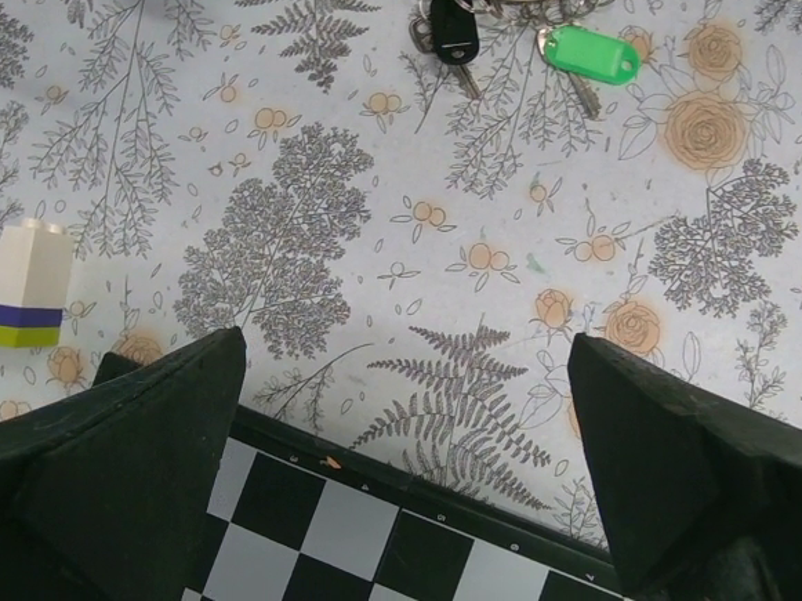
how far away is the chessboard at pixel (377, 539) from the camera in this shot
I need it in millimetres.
The chessboard at pixel (377, 539) sits about 270 millimetres away.
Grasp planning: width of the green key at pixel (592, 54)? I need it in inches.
Approximately 0.9 inches.
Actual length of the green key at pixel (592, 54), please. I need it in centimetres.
5.3 centimetres, roughly.
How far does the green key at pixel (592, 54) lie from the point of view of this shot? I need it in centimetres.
Depth: 29.5 centimetres.
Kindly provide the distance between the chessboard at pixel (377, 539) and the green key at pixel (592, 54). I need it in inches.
I'd say 10.0 inches.
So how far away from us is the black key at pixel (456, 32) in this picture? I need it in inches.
About 11.5 inches from the camera.
